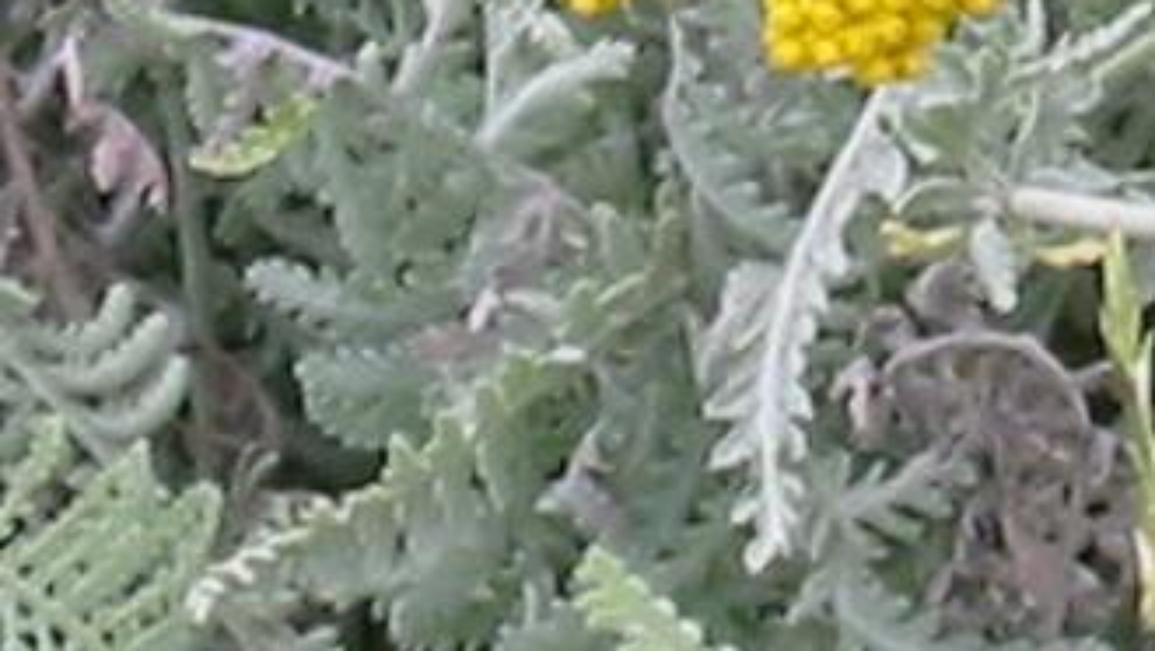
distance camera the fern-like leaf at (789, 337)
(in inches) 22.6in
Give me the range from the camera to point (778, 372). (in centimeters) 57.5cm
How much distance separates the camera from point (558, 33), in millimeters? 622mm
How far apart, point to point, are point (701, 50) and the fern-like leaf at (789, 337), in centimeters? 6.8cm
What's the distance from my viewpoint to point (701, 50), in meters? 0.637m
